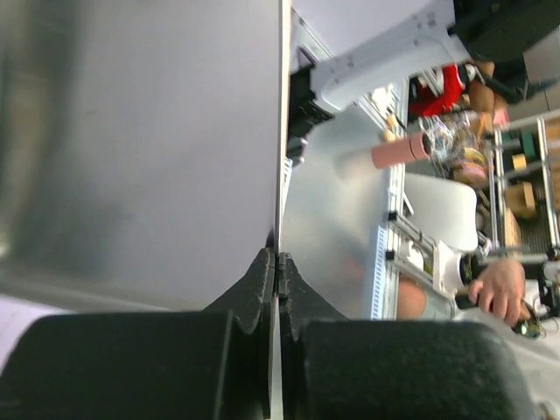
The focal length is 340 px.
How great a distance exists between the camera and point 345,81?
458mm

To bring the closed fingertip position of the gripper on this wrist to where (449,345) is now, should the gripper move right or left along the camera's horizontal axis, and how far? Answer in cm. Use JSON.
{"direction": "right", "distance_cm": 1.8}

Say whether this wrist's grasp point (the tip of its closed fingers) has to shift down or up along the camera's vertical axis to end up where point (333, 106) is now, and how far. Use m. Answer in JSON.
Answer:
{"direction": "up", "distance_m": 0.175}

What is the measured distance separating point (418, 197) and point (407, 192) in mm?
55

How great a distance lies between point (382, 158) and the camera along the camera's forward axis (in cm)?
85.4

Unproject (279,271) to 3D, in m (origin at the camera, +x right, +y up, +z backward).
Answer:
(-0.001, -0.019, -0.111)

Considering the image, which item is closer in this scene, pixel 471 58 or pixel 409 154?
pixel 471 58

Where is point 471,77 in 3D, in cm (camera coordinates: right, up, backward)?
(73.5, 52.6, -130.6)

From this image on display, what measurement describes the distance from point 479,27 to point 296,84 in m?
0.25

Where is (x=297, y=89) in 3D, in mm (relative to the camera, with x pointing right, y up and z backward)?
(24, 186, -512)

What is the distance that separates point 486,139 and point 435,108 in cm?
195.4

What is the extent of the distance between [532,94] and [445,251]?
0.72m

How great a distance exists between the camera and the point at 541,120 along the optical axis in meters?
2.76

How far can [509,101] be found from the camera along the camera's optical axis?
1327mm

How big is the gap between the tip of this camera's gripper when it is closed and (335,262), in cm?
58.2

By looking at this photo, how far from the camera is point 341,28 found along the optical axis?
2.514ft

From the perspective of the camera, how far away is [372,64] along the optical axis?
42.9 centimetres

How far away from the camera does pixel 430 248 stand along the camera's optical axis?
3.329ft

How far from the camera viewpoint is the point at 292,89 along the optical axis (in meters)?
0.52

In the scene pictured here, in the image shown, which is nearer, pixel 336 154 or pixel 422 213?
pixel 336 154

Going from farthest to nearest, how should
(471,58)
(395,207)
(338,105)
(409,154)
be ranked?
(395,207) → (409,154) → (338,105) → (471,58)

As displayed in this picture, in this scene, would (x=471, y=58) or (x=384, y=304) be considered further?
(x=384, y=304)

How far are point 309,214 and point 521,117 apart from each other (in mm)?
3058

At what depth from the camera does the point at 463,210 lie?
1404mm

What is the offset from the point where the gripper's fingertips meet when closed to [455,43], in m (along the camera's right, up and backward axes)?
(0.191, 0.203, -0.216)

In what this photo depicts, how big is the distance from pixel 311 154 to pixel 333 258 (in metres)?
0.22

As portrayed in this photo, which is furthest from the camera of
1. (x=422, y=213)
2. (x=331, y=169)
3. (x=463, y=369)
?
(x=422, y=213)
